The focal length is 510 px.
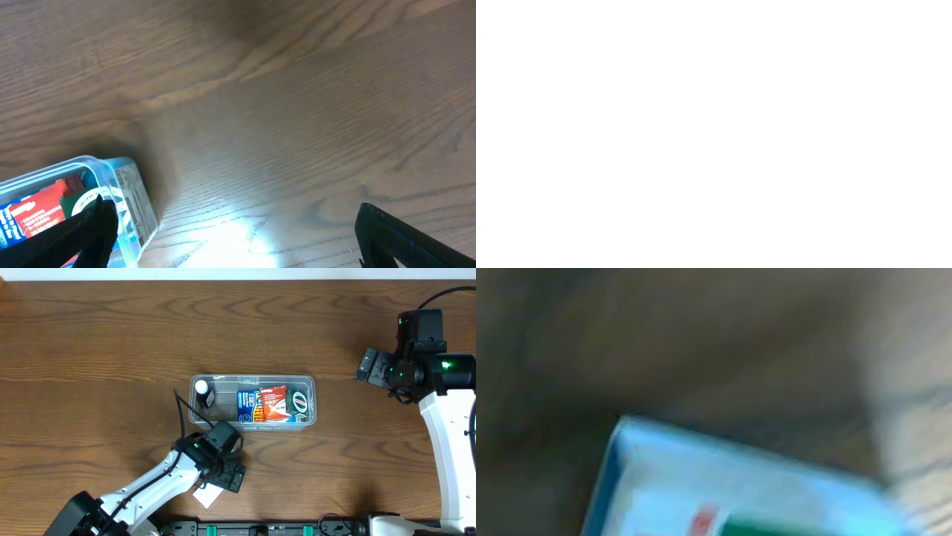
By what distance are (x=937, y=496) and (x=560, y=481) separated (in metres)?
0.077

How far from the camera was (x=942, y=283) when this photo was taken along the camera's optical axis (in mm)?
93

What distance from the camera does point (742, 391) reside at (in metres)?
0.090

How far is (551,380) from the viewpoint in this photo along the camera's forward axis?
3.20 inches

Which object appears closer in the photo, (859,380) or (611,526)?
(611,526)

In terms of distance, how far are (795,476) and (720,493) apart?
0.027 metres

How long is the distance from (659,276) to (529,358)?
2.4cm

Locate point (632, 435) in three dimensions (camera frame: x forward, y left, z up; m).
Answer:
(0.079, 0.013, -0.005)

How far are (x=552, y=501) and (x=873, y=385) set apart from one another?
0.205 ft

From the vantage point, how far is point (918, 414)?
0.328ft

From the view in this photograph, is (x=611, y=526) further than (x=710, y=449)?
No

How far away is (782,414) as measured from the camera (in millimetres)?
93

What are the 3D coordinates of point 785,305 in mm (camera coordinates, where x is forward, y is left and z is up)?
(87, -12, 16)

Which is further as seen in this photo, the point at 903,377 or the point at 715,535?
the point at 903,377

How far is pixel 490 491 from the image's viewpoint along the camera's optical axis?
0.084m

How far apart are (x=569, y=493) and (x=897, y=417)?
0.208 feet

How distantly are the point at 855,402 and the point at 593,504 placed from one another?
51 millimetres

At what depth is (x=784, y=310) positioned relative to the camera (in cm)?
8.7

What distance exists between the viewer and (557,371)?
0.266 feet

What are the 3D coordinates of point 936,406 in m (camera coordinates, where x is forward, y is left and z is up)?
(0.100, -0.043, -0.001)

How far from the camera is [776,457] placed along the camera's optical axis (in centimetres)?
9.5
